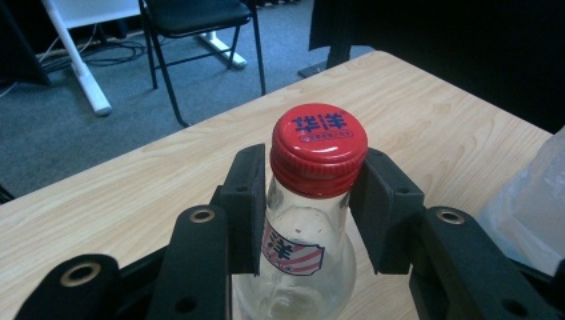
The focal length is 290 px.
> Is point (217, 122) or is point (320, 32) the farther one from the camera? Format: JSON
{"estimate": "point (320, 32)"}
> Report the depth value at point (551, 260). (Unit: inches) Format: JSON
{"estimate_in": 6.1}
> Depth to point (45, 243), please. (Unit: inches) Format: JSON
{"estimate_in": 10.6}
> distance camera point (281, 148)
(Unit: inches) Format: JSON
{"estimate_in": 3.3}
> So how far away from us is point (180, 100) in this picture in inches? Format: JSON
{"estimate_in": 55.2}
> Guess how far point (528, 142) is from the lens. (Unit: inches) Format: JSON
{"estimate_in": 16.0}
